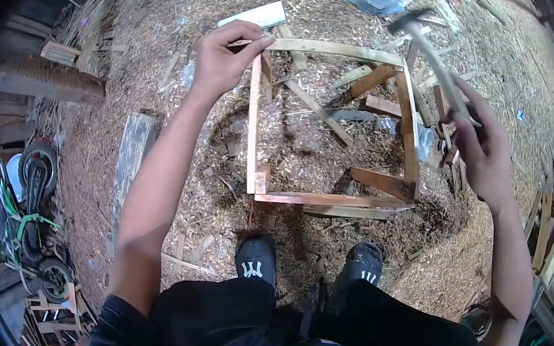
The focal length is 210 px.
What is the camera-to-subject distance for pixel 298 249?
1.731 feet

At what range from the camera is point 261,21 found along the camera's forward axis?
45.9 cm

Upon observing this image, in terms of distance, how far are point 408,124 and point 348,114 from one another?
0.744 ft

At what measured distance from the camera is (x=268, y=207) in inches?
20.62

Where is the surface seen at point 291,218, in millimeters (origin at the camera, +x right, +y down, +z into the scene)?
(37, 116, 528)

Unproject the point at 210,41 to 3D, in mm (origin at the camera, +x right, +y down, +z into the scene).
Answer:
(-86, -169, 217)

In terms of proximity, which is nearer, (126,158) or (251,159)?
(251,159)

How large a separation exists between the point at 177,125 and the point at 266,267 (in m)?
0.409

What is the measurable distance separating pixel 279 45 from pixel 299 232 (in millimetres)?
435

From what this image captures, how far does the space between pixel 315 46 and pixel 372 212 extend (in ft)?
1.275

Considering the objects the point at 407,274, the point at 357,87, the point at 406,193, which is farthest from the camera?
the point at 407,274

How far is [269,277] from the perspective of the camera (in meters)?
0.495

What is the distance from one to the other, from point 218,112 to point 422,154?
524 millimetres

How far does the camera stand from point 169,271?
2.005 ft

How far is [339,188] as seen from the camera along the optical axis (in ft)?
1.639

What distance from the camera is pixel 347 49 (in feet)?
0.845

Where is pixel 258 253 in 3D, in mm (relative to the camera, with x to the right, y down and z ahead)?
(-48, 207, 508)

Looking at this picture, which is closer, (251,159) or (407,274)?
(251,159)

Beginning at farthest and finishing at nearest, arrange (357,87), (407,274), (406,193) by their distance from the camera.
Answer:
(407,274), (357,87), (406,193)

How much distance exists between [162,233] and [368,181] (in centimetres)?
38.6

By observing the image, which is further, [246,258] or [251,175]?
[246,258]

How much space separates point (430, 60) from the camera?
15.9 cm

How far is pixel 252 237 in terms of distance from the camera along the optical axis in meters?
0.534
